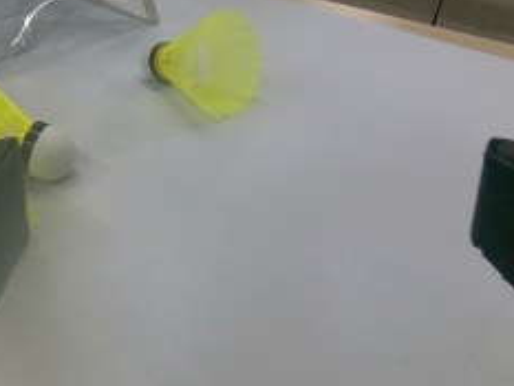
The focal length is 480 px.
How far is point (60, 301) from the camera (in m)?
0.177
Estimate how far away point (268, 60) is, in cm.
37.0
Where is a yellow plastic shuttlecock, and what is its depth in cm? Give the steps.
Position in the image: (208, 62)
Opposite edges: (190, 31), (235, 112)
Apparent size = √((235 - 190)² + (112 - 31)²) = 93 px
Physical size ≈ 5.8 cm
Depth = focal length · physical size / apparent size = 480 · 5.8 / 93 = 29.9 cm
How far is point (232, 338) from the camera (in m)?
0.164
